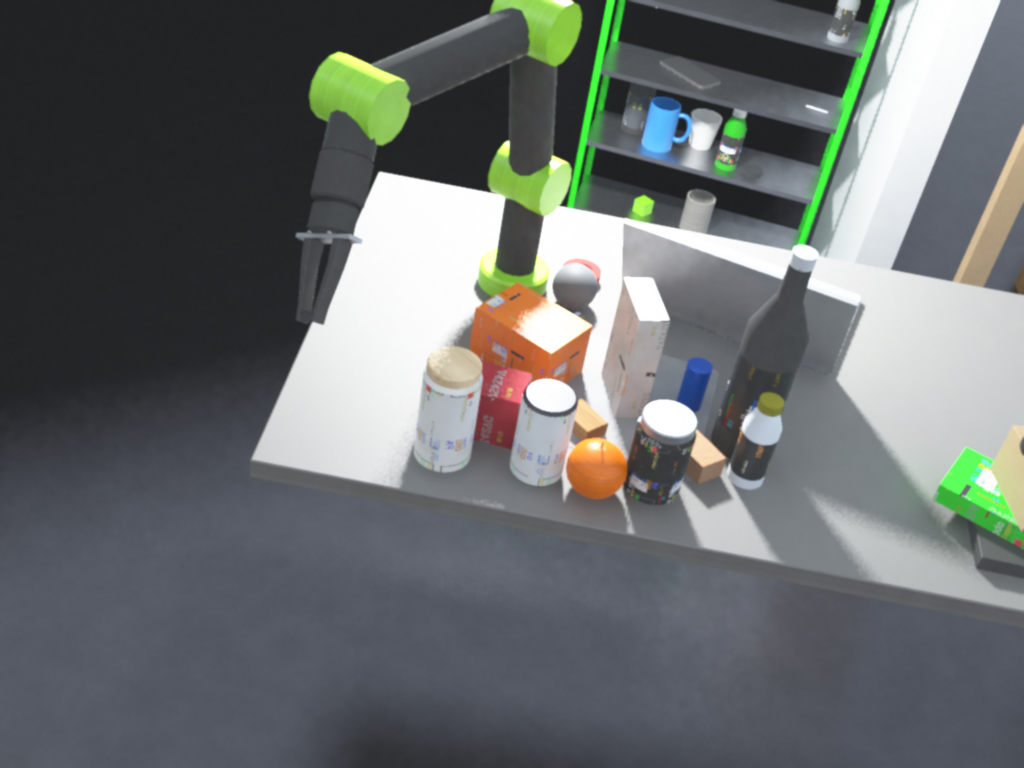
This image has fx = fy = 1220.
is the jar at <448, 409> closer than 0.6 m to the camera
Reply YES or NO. NO.
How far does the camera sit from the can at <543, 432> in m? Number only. 1.43
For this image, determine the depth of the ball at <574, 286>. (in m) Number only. 1.74
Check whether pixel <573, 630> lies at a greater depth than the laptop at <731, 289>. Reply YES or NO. YES.
